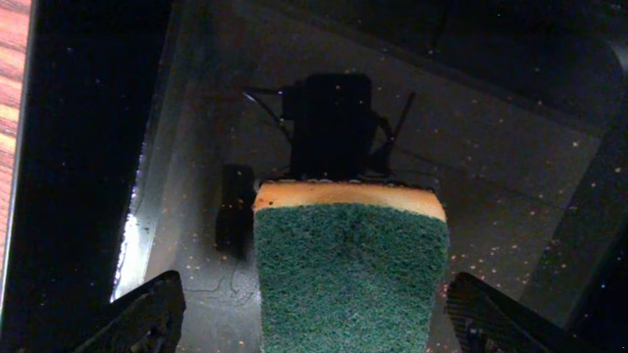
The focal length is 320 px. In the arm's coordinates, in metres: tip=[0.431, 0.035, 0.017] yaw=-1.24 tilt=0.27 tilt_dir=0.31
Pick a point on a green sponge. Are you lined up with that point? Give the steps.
Green sponge: at (351, 258)
Going straight down, the gripper lands at: (312, 289)
Offset right in the image ≈ 0.011 m
Offset up in the image ≈ 0.012 m
Image right, in the arm's axes = (cos(yaw), sin(yaw)) = (cos(-1.24), sin(-1.24)) = (0.325, -0.946)
Image up, in the arm's axes = (-sin(yaw), cos(yaw)) = (0.946, 0.325)
Move = offset right · image right + offset up · image up = 0.011 · (0.325, -0.946) + 0.012 · (0.946, 0.325) = (0.015, -0.007) m
Target = tip + move = (0.431, 0.035) + (0.015, -0.007) = (0.446, 0.028) m
Distance to move = √(0.015² + (-0.007)²) = 0.017 m
Lined up (within 0.02 m)? 0.017 < 0.02, so yes
